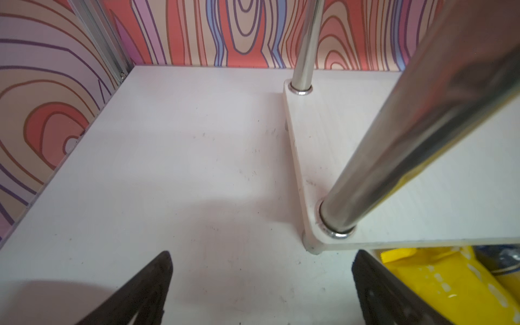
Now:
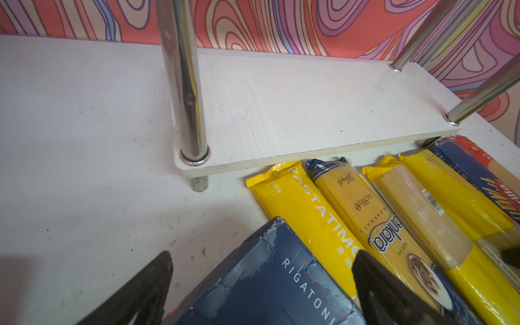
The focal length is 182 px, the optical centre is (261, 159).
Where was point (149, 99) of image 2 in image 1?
[253, 125]
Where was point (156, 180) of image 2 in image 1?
[263, 227]
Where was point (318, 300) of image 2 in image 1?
out of view
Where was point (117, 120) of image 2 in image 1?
[224, 147]
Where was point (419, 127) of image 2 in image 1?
out of view
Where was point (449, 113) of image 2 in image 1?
out of view
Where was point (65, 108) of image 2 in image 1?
[181, 132]
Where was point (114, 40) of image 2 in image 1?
[220, 65]
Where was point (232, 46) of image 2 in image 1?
[332, 66]
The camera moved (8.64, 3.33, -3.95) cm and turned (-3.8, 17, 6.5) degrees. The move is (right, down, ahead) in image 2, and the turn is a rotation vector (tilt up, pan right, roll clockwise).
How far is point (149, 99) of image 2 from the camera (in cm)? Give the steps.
In image 1: (253, 125)
Lens distortion: small
Corrected for the turn = (253, 125) rotated by (3.8, -17, -6.5) degrees = (191, 114)
Disparity in x = 191 − 149 = 42 px
Pixels from centre = 191 − 261 = -70 px
Depth = (focal length × move right − pixels from centre × move ahead) ÷ disparity = (182 × 8.64 − (-70) × (-3.95)) ÷ 42 = (1572.48 − 276.5) ÷ 42 = 1295.98 ÷ 42 = 30.9 cm
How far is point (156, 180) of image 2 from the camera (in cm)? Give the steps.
In image 1: (263, 227)
Lens distortion: small
Corrected for the turn = (263, 227) rotated by (3.8, -17, -6.5) degrees = (216, 218)
Disparity in x = 216 − 156 = 60 px
Pixels from centre = 216 − 261 = -45 px
Depth = (focal length × move right − pixels from centre × move ahead) ÷ disparity = (182 × 8.64 − (-45) × (-3.95)) ÷ 60 = (1572.48 − 177.75) ÷ 60 = 1394.73 ÷ 60 = 23.2 cm
